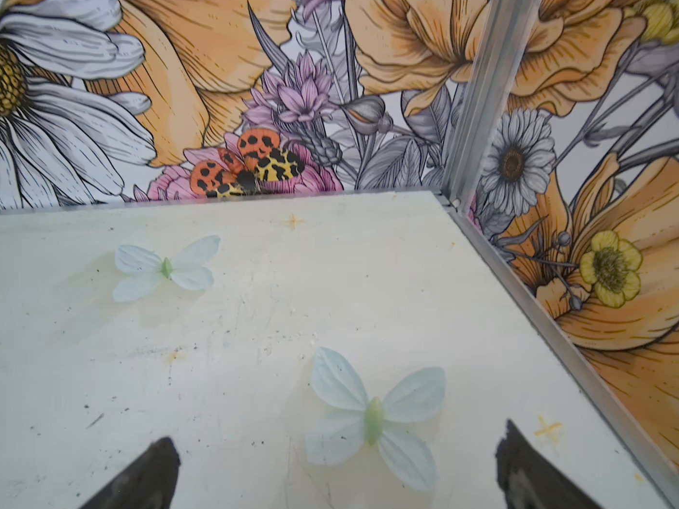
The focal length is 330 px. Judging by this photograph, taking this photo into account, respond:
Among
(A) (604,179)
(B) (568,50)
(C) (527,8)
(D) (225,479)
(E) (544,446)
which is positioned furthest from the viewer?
(C) (527,8)

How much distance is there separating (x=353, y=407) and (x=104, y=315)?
224 mm

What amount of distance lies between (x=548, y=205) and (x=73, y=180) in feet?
1.850

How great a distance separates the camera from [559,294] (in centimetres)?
35.3

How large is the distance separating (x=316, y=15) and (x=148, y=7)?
0.539 feet

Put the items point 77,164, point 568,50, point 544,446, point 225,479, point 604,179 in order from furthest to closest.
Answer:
1. point 77,164
2. point 568,50
3. point 604,179
4. point 544,446
5. point 225,479

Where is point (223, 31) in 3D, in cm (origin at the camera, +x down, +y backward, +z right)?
(-21.8, -34.7, -12.2)

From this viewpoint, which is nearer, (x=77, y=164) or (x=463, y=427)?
(x=463, y=427)

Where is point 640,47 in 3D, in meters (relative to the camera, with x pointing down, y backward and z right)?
(-0.150, -0.259, 0.234)

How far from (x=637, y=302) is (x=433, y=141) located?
0.296m

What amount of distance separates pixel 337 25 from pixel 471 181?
0.267m

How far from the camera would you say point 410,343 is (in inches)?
10.67

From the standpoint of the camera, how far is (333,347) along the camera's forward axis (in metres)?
0.265

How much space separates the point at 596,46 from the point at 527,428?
30.8 cm

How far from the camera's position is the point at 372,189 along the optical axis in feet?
1.634

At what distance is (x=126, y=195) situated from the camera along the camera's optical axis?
1.414 feet

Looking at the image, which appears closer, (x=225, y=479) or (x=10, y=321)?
(x=225, y=479)

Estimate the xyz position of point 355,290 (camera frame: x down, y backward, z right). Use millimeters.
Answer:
(34, -312, 16)

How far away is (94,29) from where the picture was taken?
32.7cm

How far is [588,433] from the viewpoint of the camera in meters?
0.224

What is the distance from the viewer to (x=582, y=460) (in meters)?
0.210

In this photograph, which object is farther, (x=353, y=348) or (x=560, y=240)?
(x=560, y=240)

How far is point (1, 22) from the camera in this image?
0.310 m
